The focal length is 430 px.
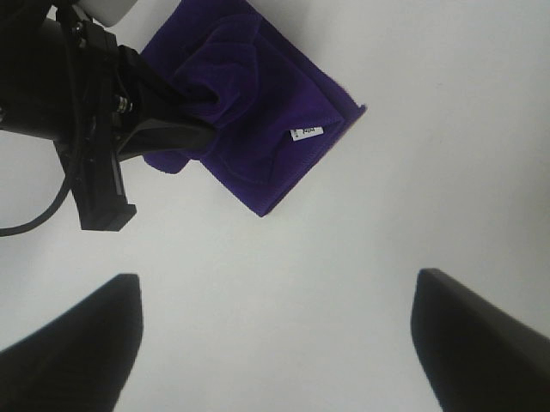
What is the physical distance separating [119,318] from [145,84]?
0.187m

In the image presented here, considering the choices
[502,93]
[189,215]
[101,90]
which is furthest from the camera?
[189,215]

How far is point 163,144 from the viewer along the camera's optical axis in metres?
0.283

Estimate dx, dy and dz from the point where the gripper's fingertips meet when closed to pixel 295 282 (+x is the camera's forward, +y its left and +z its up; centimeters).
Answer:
(23.5, -1.6, -4.5)

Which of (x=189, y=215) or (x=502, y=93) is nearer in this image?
(x=502, y=93)

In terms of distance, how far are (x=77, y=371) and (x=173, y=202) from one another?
0.988 ft

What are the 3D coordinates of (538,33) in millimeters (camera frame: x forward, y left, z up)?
(301, -183, 109)

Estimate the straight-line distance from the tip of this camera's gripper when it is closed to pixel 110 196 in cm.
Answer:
14.0

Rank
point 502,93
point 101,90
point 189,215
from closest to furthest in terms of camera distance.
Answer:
point 101,90 < point 502,93 < point 189,215

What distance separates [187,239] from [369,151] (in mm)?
174

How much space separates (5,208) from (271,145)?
287 mm

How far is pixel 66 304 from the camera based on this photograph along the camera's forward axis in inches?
16.60

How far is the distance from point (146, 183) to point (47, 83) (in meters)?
0.170

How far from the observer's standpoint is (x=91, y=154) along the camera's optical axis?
0.230 m

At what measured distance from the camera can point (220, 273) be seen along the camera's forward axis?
0.373 metres

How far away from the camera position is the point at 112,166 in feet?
0.749

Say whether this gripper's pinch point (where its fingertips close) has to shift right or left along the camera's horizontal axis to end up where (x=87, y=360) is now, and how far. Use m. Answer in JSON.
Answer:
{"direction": "left", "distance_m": 0.039}

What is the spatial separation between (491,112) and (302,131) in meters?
0.137

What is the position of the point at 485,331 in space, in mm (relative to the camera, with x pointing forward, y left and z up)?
(85, -41, -28)

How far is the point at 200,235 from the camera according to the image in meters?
0.375

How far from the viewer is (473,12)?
0.311 metres

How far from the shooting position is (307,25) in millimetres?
341

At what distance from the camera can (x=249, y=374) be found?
1.219 ft

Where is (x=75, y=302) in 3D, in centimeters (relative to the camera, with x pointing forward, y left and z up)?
(41.9, 19.3, -10.8)

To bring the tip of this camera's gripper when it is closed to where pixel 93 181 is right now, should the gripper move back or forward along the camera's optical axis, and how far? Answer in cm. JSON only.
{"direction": "forward", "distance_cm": 10.9}

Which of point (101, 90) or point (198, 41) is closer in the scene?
point (101, 90)

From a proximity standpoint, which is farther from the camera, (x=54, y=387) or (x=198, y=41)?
(x=198, y=41)
